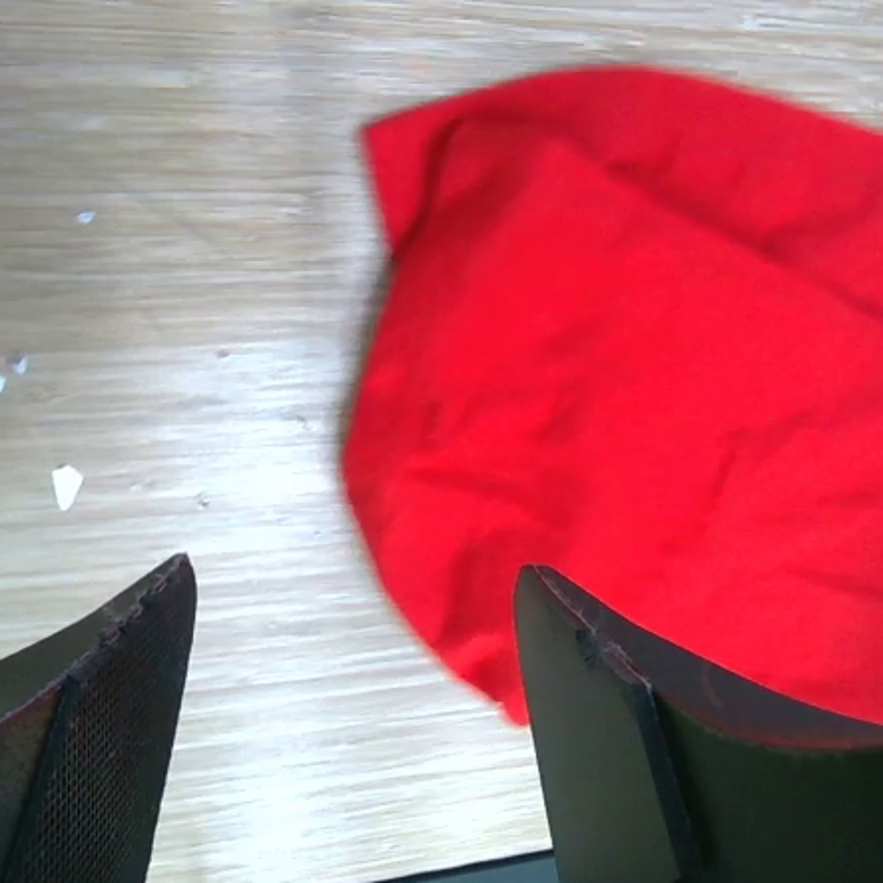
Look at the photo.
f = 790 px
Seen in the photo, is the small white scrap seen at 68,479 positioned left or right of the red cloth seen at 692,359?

left

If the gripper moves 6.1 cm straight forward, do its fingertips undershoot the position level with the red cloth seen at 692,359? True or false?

true

